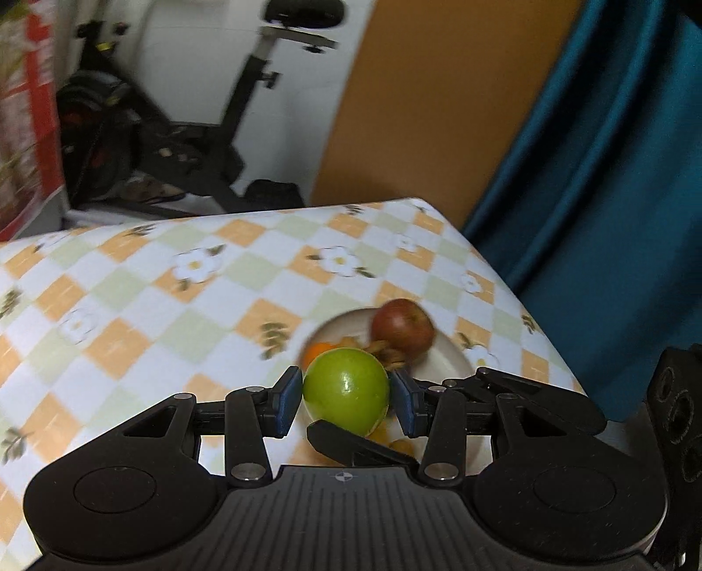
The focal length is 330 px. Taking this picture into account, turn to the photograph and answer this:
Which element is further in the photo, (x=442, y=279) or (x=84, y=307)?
(x=442, y=279)

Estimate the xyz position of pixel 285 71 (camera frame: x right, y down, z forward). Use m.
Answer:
(-0.190, -0.728, 0.877)

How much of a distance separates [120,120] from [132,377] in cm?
88.7

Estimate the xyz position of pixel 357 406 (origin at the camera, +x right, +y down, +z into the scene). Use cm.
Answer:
(0.6, 4.5, 13.3)

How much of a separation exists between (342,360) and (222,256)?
0.27 metres

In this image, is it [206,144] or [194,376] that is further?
[206,144]

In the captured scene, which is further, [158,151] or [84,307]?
[158,151]

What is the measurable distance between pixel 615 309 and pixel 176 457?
52.6cm

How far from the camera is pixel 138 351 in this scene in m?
0.26

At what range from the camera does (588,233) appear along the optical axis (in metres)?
0.40

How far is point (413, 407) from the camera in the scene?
11.0 centimetres

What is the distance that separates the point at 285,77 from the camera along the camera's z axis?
89.4 centimetres

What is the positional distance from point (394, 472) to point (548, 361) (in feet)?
1.44

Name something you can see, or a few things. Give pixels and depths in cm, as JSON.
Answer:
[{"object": "green apple", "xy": [347, 391], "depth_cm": 13.4}, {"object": "tablecloth", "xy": [132, 308], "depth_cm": 28.2}]

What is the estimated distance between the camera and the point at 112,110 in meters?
0.66

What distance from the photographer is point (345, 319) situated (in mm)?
319

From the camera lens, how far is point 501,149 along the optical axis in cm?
49.4

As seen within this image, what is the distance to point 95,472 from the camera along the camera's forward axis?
50 mm
